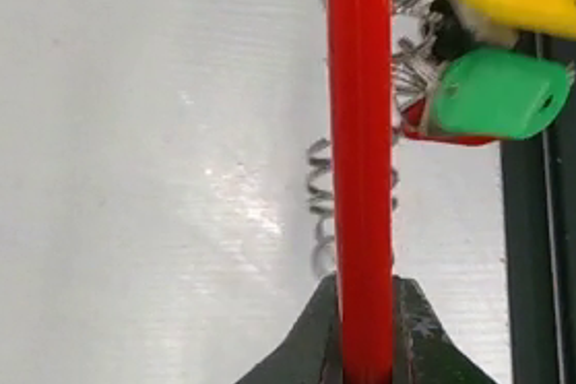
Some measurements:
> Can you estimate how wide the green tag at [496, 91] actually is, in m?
0.024
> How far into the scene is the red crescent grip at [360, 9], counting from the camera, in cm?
8.1
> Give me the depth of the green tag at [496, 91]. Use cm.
21.3
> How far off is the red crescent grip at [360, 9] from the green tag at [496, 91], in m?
0.136
